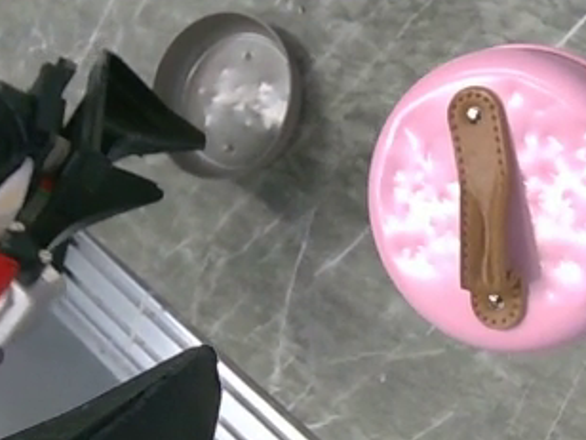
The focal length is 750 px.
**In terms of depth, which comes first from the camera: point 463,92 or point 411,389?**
Point 463,92

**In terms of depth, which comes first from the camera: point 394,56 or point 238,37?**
Point 394,56

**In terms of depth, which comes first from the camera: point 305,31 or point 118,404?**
Point 118,404

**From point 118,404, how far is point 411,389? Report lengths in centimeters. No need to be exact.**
38 centimetres

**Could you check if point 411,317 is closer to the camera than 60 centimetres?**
Yep

